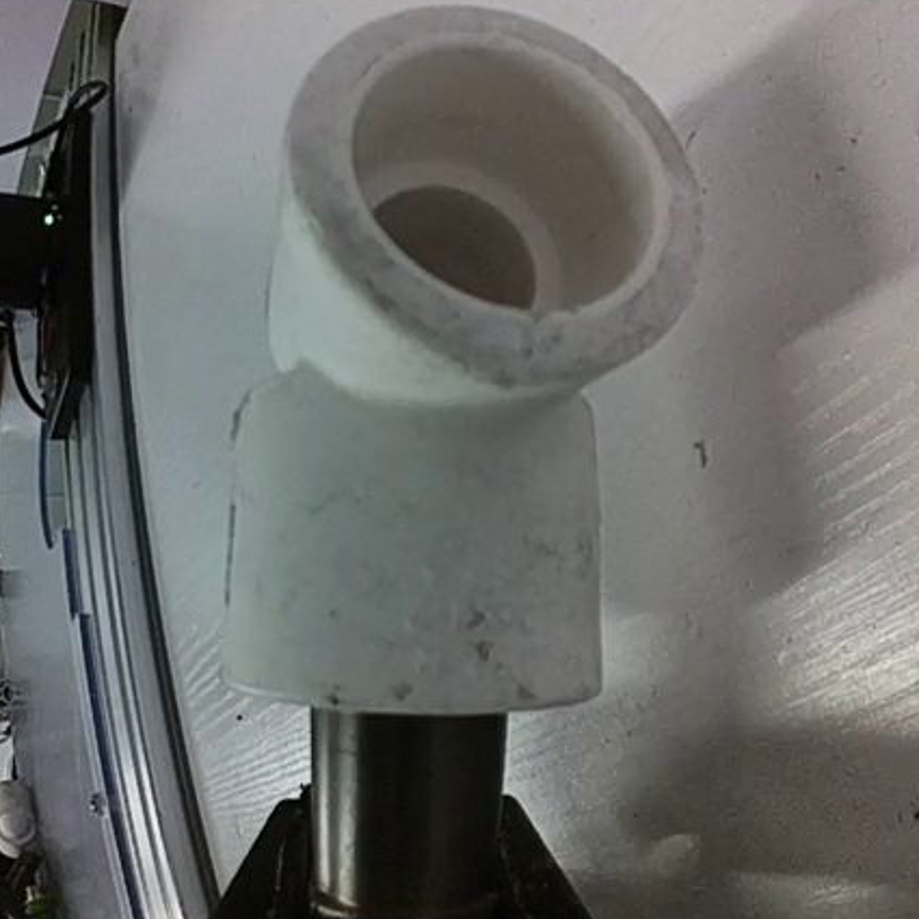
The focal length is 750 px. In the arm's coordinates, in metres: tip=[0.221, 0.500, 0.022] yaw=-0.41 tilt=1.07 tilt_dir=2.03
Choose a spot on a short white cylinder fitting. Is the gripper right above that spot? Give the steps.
Short white cylinder fitting: pixel (491, 225)
Going straight down, the gripper lands at: (535, 791)
Gap right in the image ≈ 0.028 m, after correcting for the viewing angle (in raw pixels, the point is left of the landing spot)
Gap up in the image ≈ 0.072 m
Image right, in the arm's axes = (cos(yaw), sin(yaw)) = (cos(-0.41), sin(-0.41)) = (0.917, -0.399)
Image up, in the arm's axes = (-sin(yaw), cos(yaw)) = (0.399, 0.917)
Move = gap right * image right + gap up * image up = 0.028 * (0.917, -0.399) + 0.072 * (0.399, 0.917) = (0.054, 0.055) m
New position = tip + move = (0.221, 0.500) + (0.054, 0.055) = (0.275, 0.555) m
Length of the move = sqrt(0.054^2 + 0.055^2) = 0.077 m
Lined up (within 0.02 m)? 0.077 >= 0.02, so no
